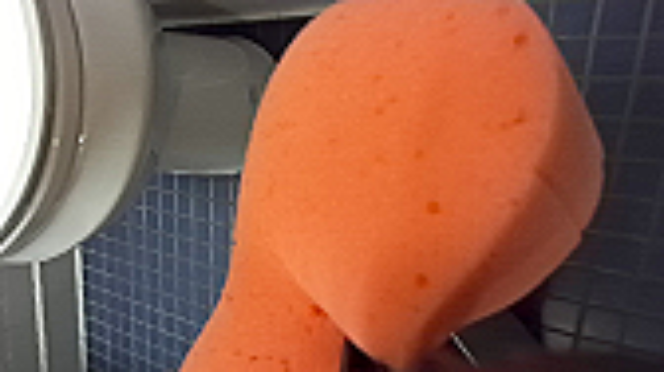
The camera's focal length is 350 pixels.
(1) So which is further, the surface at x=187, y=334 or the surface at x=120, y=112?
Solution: the surface at x=187, y=334
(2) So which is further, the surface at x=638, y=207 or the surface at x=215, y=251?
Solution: the surface at x=215, y=251
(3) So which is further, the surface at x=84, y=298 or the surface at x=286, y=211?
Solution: the surface at x=84, y=298
